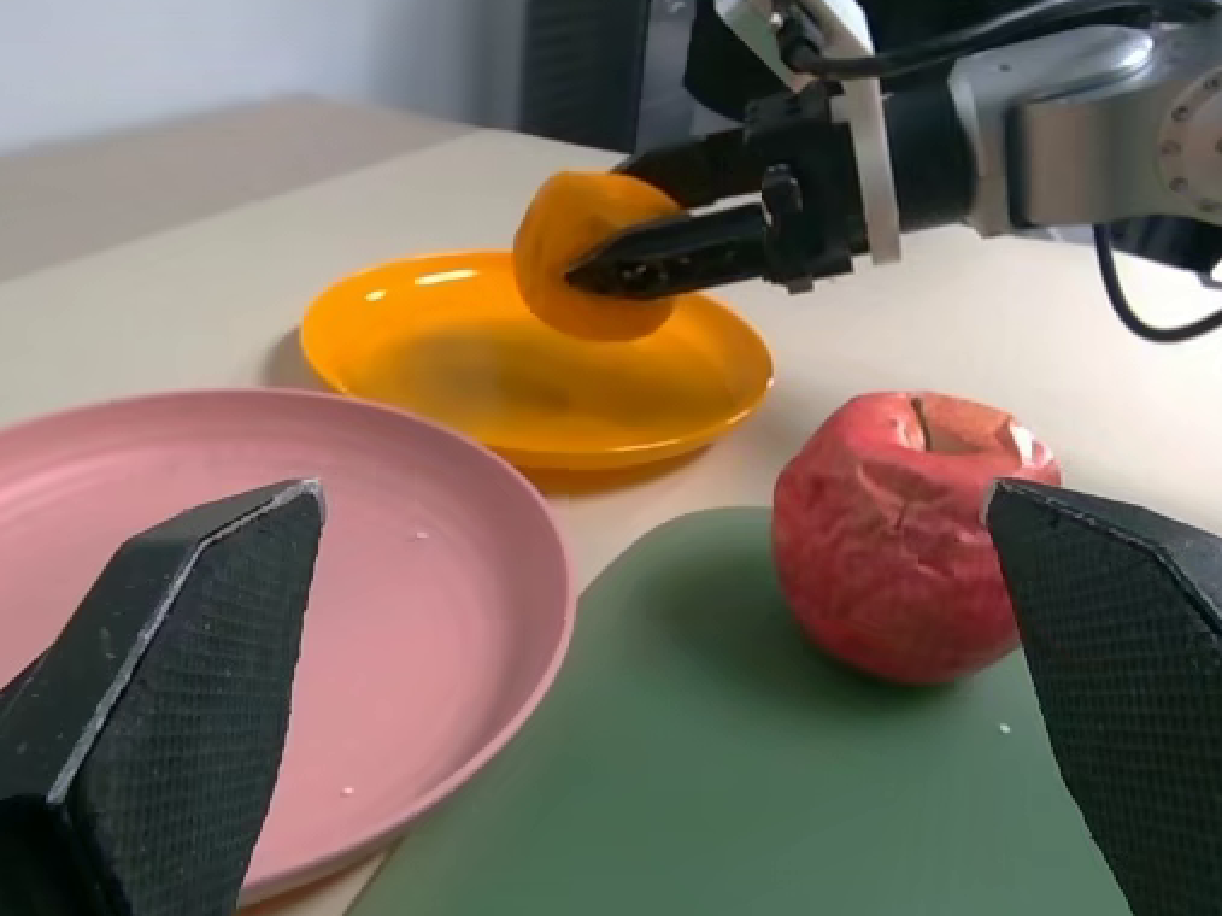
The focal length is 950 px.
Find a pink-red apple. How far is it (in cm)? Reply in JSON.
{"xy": [883, 545], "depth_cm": 23.0}
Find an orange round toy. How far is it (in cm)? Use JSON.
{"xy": [577, 210], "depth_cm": 34.5}
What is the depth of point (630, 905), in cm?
19.4
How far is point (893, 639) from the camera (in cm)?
23.5
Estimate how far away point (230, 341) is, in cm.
41.0
